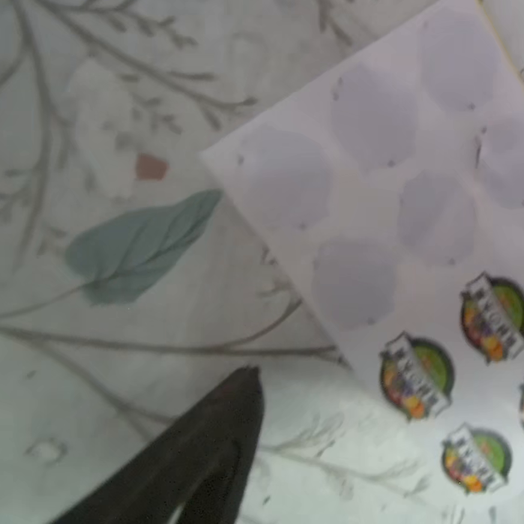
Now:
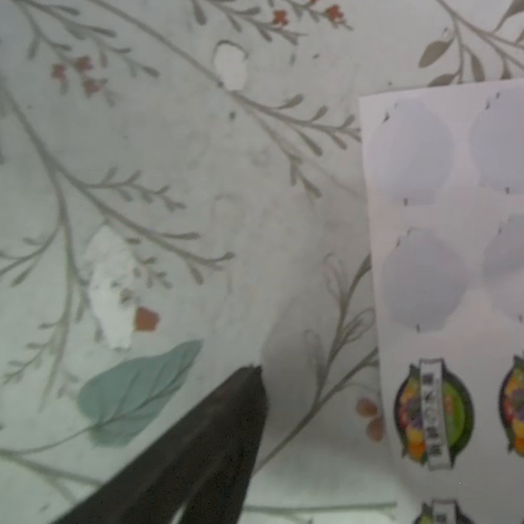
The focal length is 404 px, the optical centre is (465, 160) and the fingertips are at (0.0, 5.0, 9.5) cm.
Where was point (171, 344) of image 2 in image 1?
[184, 194]
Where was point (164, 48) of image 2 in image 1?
out of view
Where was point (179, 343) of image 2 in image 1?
[194, 192]
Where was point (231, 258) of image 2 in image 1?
[254, 104]
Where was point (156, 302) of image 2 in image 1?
[163, 148]
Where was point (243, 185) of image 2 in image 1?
[266, 25]
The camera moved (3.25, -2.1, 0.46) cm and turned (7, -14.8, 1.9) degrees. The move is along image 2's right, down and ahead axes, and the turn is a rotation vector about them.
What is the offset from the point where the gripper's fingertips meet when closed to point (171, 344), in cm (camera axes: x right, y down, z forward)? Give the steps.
In image 1: (184, 194)
Lens distortion: small
Without the rotation = (184, 194) rotated by (-7, 14.8, -1.9) degrees = (316, 244)
Shift in x = 316 - 171 = 145 px
Pixels from centre = 316 - 465 = -149 px
Depth = (focal length × move right - pixels from centre × move ahead) / shift = (404 × 3.25 - (-149) × 0.46) / 145 = (1313 - (-68.54)) / 145 = 1381.54 / 145 = 9.5 cm
Right of the camera ≈ -6.9 cm
Down from the camera ≈ 4.1 cm
From the fingertips = (right, down, depth) - fingertips = (-6.9, 4.1, 9.5) - (0.0, 5.0, 9.5) = (-6.9, -0.9, 0.0) cm
Between the fingers? no
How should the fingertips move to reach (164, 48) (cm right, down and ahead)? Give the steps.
In image 1: out of view, so can't triangulate
Depth by eye ≈ 9.7 cm
Right of the camera ≈ -7.2 cm
Down from the camera ≈ -2.5 cm
From the fingertips = (right, down, depth) - fingertips = (-7.2, -2.5, 9.7) - (0.0, 5.0, 9.5) = (-7.2, -7.5, 0.2) cm
Between the fingers? no
